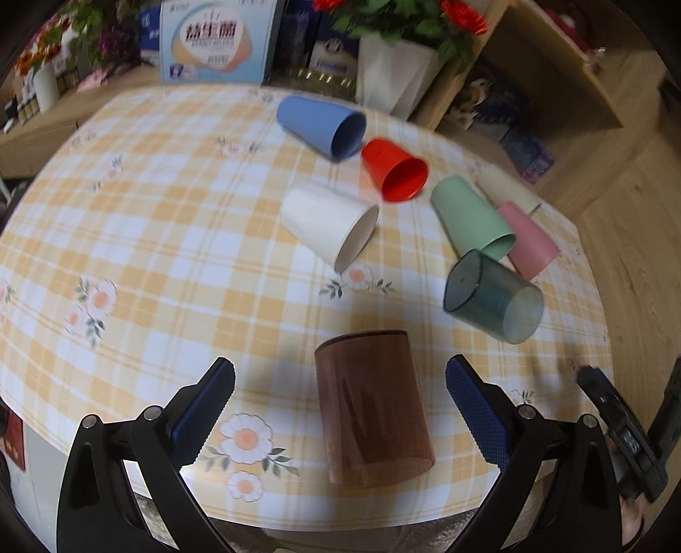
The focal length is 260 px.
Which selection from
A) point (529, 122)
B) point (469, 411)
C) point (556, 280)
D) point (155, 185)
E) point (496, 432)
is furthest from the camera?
point (529, 122)

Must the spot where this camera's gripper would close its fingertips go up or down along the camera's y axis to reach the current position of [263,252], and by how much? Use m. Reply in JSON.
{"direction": "up", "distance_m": 0.061}

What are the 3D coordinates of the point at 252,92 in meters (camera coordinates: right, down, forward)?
(-0.155, -0.341, 0.359)

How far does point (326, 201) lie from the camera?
196mm

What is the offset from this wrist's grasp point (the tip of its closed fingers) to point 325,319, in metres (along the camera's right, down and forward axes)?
(-0.010, -0.005, 0.081)

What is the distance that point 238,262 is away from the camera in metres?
0.213

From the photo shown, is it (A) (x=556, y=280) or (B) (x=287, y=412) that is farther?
(A) (x=556, y=280)

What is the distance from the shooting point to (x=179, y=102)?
12.14 inches

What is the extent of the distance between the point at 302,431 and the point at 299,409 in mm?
16

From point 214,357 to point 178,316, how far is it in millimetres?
45

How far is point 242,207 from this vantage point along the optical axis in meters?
0.241

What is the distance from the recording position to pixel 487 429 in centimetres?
6.9

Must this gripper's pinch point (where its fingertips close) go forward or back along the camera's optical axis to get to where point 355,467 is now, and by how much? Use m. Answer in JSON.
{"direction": "back", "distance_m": 0.018}

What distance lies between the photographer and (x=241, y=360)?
179 mm

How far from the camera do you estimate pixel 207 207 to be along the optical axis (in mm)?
230

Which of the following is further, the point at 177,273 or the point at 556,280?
the point at 556,280

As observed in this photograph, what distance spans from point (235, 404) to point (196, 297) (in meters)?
0.089

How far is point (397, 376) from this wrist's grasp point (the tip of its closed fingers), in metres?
0.037

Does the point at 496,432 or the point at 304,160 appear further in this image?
the point at 304,160

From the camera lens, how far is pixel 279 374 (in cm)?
18.2

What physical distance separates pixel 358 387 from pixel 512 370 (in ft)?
0.721

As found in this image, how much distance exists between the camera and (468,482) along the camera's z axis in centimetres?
17.1

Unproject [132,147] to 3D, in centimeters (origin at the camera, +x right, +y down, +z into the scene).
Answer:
(-28.7, -18.8, 24.1)

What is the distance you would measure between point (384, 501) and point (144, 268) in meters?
0.282

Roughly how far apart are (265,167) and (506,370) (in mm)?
358

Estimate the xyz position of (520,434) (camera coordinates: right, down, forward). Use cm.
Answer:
(5.6, 4.7, 5.6)

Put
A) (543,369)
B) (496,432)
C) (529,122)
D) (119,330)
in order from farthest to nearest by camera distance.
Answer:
(529,122), (543,369), (119,330), (496,432)
